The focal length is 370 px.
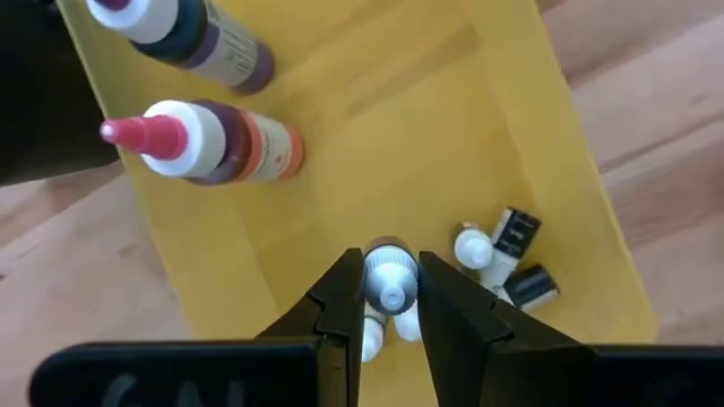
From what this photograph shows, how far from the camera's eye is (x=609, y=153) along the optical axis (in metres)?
0.19

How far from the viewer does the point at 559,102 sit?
19.3 centimetres

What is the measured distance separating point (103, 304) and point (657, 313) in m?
0.34

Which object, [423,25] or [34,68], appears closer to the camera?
[34,68]

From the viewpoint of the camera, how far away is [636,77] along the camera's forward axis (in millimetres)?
186

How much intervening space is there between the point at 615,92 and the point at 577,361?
0.20 metres

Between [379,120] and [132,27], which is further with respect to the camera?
[379,120]

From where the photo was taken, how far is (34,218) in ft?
0.84

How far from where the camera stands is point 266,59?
20.7cm

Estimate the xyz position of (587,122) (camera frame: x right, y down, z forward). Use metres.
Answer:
(0.117, -0.044, 0.192)

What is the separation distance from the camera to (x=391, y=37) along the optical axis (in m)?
0.20

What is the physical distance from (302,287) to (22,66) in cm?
16.9

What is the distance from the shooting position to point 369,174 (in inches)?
8.41

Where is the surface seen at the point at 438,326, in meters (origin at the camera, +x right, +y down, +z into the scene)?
(0.016, 0.027, 0.081)

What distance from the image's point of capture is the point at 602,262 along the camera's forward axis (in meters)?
0.20

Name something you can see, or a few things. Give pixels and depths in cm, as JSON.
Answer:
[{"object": "yellow tray", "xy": [543, 170], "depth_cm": 19.7}, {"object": "tiny food coloring bottle", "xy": [389, 280], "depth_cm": 9.0}, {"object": "red-topped bottle", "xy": [209, 143], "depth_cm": 13.0}]

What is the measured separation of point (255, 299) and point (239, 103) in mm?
120

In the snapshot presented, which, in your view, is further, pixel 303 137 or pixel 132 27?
pixel 303 137
